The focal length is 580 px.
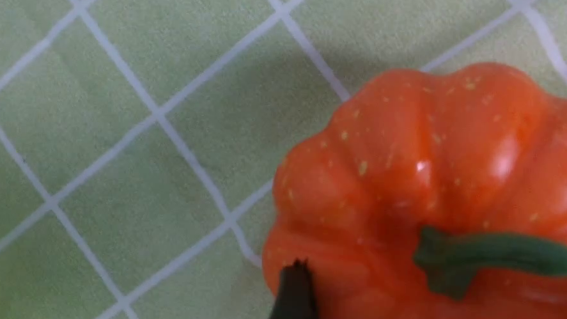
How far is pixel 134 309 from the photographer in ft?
0.59

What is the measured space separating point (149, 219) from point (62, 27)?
2.48 inches

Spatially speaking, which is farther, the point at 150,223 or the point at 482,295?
the point at 150,223

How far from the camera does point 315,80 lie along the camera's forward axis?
0.16 meters

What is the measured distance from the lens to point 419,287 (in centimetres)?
11.2

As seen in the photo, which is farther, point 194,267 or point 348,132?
point 194,267

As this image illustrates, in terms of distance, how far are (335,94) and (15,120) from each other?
100mm

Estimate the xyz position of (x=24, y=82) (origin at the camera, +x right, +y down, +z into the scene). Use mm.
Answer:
(-80, -24, 176)

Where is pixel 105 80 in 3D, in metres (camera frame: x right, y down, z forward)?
(-0.053, -0.024, 0.171)

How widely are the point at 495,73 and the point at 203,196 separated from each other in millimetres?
88

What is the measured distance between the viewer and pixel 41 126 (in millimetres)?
177

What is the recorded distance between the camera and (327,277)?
112 mm

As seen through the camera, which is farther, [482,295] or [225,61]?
[225,61]

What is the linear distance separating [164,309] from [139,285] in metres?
0.01

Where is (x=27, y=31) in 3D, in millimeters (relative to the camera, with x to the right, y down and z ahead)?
(-78, -39, 174)

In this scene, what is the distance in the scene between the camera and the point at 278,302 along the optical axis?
0.10 m

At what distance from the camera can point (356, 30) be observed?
15.7cm

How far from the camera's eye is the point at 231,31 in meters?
0.16

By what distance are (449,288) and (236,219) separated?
7.4 cm

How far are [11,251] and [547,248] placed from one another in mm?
158

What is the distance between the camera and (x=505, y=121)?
0.11 metres
